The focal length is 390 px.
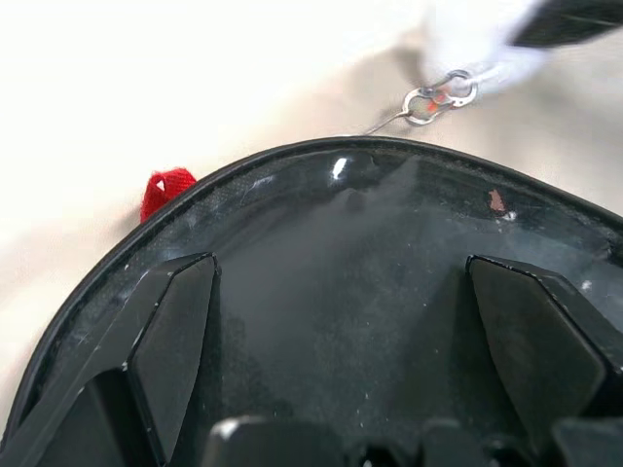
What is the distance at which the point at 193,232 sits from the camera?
104mm

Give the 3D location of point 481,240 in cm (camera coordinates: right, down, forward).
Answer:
(5.0, 0.2, 11.3)

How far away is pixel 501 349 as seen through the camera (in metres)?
0.08

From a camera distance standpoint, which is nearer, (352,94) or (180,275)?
(180,275)

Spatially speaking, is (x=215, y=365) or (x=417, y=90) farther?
(x=417, y=90)

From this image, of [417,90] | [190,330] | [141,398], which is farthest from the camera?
[417,90]

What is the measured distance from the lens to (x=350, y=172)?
0.12 metres

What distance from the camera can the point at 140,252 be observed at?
97 millimetres

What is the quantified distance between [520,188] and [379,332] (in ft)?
0.22

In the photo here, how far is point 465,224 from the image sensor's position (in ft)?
0.38

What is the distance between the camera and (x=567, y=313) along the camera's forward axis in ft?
0.22

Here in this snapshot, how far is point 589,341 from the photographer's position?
0.200 ft

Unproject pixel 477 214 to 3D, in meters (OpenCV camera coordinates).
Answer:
(0.051, -0.006, 0.118)

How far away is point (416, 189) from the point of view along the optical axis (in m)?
0.12

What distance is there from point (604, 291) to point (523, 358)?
0.166 ft

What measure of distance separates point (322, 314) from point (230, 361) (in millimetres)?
25

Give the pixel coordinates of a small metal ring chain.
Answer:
(438, 94)

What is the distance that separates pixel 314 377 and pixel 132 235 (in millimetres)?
57
